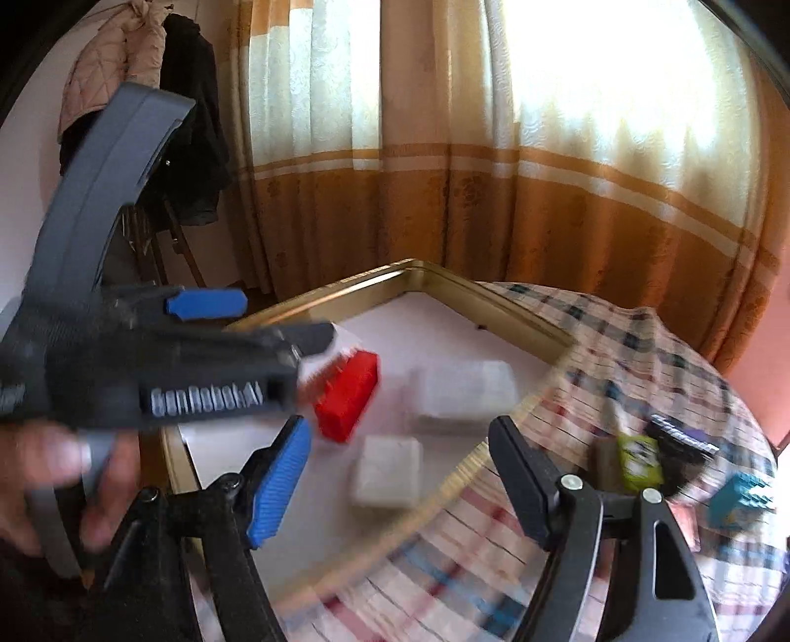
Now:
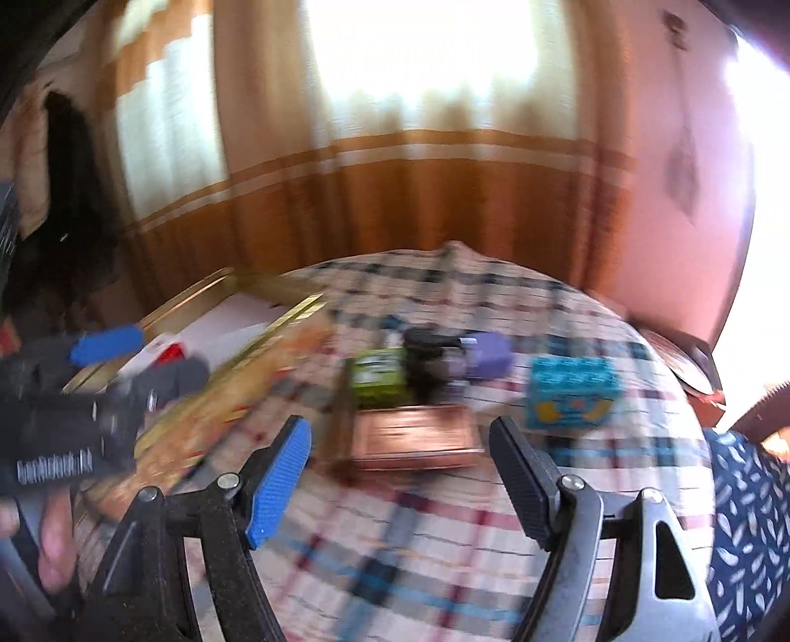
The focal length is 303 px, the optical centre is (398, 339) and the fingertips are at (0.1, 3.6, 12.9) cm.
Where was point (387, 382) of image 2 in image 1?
[651, 478]
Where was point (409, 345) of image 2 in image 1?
[659, 436]
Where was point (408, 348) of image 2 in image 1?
[657, 440]
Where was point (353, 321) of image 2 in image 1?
[573, 376]
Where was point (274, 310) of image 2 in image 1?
[483, 334]
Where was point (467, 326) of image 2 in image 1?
[670, 413]
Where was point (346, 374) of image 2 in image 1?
[597, 453]
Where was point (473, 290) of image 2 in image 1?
[669, 371]
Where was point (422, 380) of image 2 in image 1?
[673, 479]
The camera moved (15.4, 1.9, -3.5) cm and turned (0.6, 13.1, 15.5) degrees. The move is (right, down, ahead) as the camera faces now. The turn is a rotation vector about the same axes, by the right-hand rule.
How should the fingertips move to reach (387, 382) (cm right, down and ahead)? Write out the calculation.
Same point in image 1: (651, 478)
Lens distortion: too large to triangulate
Depth by eye ≈ 19.5 cm
Right of the camera = (x - centre x) * depth / focal length = (387 - 398) * 19.5 / 303 = -0.7 cm
Down from the camera = (y - centre y) * depth / focal length = (382 - 339) * 19.5 / 303 = 2.8 cm
From the fingertips = (right, down, depth) - fingertips = (-0.7, 2.8, 19.5) - (0.1, 3.6, 12.9) = (-0.8, -0.8, 6.6) cm
Is that point where the fingertips would close? no
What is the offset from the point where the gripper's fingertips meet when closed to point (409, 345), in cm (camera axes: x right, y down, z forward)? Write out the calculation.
Same point in image 1: (659, 436)
Lens distortion: too large to triangulate
Depth by eye ≈ 21.5 cm
Right of the camera = (x - centre x) * depth / focal length = (409 - 398) * 21.5 / 303 = 0.8 cm
Down from the camera = (y - centre y) * depth / focal length = (345 - 339) * 21.5 / 303 = 0.4 cm
From the fingertips = (right, down, depth) - fingertips = (0.8, 0.4, 21.5) - (0.1, 3.6, 12.9) = (0.7, -3.2, 8.6) cm
Is that point where the fingertips would close? no
